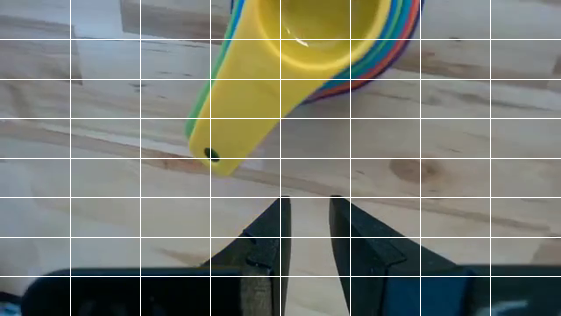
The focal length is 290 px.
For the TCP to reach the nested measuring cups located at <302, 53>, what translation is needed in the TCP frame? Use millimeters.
Travel 3 mm to the left, 55 mm up and 34 mm forward.
